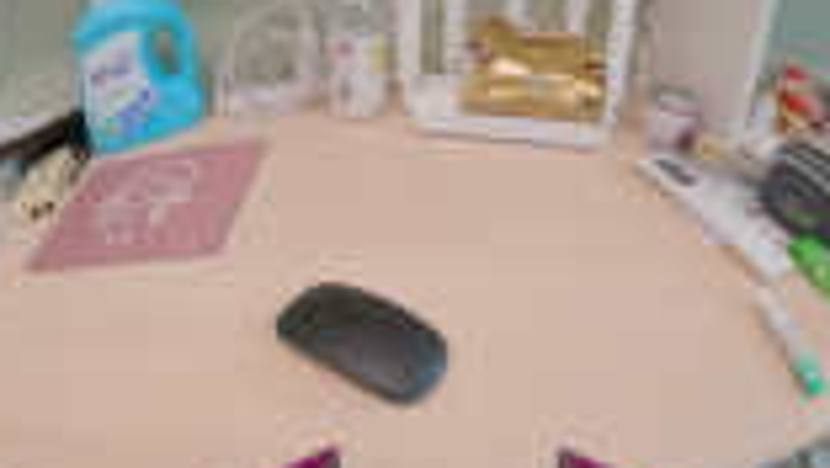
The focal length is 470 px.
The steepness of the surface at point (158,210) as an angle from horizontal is 0 deg.
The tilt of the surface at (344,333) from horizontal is 8 deg.
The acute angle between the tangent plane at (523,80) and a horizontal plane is 52 deg.
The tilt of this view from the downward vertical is 52 deg.
